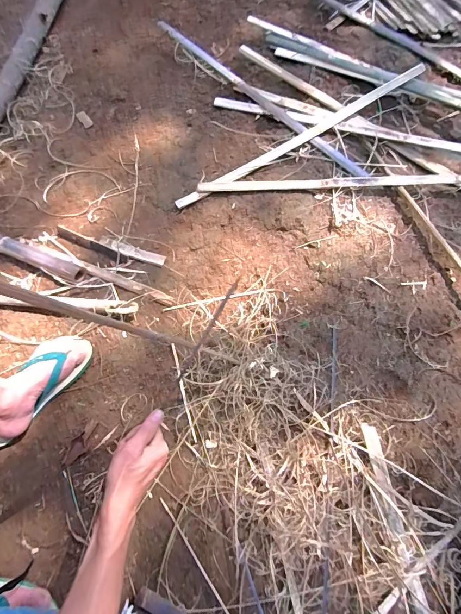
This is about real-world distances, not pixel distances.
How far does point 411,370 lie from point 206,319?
0.493 m

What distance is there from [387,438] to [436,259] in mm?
494

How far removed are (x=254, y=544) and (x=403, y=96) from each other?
131.8 cm

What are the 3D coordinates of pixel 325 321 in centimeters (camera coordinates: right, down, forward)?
(23.5, 3.6, 85.5)

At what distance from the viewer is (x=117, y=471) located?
451 millimetres

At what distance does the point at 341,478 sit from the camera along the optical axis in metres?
0.702

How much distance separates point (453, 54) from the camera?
1236 millimetres

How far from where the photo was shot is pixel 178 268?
90.1cm

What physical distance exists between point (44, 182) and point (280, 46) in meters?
0.893

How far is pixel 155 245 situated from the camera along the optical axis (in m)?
0.926

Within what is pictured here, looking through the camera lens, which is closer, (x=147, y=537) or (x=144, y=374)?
(x=147, y=537)

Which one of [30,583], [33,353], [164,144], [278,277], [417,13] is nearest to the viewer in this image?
[30,583]

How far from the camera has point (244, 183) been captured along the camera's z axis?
38.28 inches

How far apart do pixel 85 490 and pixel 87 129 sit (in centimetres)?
100.1

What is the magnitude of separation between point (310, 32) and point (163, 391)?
1.334 metres

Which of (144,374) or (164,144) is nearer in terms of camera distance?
(144,374)

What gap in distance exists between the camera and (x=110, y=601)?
1.235ft

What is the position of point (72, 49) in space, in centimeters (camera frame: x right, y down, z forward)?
(-55.2, -89.8, 120.2)

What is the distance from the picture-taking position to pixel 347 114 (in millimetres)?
1038

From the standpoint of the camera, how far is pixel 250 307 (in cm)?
85.4

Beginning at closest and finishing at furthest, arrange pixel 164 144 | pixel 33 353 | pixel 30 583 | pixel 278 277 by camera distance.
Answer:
1. pixel 30 583
2. pixel 33 353
3. pixel 278 277
4. pixel 164 144

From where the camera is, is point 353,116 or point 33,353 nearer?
point 33,353

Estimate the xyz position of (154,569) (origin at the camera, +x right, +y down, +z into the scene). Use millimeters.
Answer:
(-143, 491, 645)
